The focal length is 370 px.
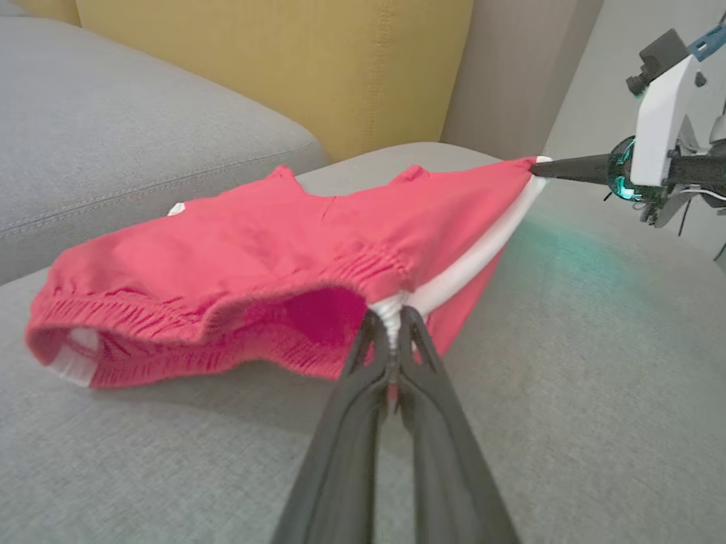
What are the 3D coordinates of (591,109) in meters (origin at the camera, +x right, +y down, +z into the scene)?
(0.581, -0.417, 0.906)

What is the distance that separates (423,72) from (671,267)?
530mm

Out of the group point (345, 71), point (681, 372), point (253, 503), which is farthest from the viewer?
point (345, 71)

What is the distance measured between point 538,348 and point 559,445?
72mm

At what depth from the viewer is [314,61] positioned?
66.6cm

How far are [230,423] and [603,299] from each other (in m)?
0.30

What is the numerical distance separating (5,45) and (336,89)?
625mm

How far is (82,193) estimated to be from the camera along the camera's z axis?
0.40 m

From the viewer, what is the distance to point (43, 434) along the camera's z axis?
16.5 centimetres

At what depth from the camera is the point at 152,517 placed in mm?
143

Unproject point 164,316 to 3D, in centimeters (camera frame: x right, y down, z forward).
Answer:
(-7.8, 1.8, 15.0)

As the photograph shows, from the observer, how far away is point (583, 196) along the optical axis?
0.49m

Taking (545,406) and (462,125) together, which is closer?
(545,406)

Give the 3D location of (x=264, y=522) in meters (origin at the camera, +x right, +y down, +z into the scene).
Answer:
(-0.040, 0.101, 0.145)

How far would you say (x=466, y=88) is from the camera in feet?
2.70

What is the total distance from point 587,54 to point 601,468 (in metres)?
1.02

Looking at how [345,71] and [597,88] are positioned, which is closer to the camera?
[345,71]

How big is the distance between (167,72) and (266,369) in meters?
0.75

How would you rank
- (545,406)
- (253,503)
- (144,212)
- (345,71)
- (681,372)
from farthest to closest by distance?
(345,71), (144,212), (681,372), (545,406), (253,503)

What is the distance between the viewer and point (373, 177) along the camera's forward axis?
0.44 meters

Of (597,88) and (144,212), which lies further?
(597,88)

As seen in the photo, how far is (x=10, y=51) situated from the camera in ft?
2.20

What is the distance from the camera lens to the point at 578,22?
713 millimetres
